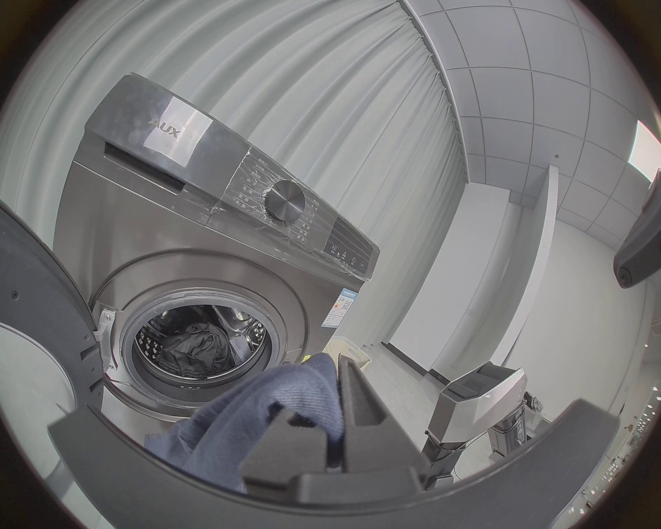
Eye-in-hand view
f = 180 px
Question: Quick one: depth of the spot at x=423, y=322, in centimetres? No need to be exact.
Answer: 224

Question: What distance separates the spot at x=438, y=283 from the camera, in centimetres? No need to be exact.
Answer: 227

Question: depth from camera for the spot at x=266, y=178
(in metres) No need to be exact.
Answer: 0.23

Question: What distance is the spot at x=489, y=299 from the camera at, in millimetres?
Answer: 1937

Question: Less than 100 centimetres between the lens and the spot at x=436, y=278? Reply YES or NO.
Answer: NO.

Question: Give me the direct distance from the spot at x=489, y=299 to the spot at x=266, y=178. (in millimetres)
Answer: 2925

